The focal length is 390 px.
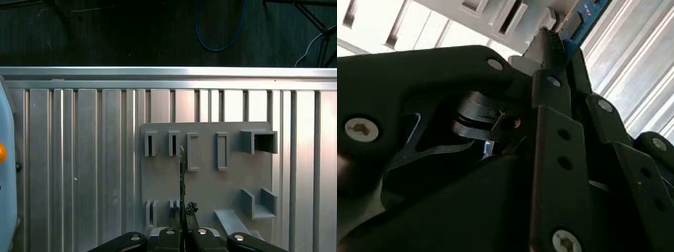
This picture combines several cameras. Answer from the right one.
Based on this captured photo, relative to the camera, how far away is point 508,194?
8.2 centimetres

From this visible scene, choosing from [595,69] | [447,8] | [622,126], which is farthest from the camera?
[595,69]

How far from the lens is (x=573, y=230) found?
2.89 inches

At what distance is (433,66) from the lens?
0.338 feet

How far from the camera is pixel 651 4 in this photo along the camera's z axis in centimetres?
31.6

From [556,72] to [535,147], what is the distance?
0.05 m

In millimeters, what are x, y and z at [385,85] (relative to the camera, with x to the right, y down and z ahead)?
(-27, -9, 90)

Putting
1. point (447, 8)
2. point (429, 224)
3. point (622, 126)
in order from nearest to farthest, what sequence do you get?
point (429, 224) → point (622, 126) → point (447, 8)

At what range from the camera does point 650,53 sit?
0.34 m

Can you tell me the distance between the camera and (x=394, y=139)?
80mm

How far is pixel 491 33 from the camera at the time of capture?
332 mm

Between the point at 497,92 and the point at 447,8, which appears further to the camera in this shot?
the point at 447,8

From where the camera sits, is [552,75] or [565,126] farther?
[552,75]

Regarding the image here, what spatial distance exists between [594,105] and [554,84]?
1.7cm

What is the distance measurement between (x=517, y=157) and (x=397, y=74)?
3.5 centimetres

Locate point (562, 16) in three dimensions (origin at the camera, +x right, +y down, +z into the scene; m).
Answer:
(0.048, -0.092, 0.317)

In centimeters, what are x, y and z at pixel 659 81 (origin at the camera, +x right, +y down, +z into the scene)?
(14.6, -4.2, 35.9)

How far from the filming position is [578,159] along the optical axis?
0.09 meters

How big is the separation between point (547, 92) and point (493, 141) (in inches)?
0.85

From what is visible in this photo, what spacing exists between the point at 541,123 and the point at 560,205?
0.084 feet

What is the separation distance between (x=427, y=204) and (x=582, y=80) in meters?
0.09

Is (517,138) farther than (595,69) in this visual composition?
No

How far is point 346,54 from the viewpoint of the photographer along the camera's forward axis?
35.9 cm
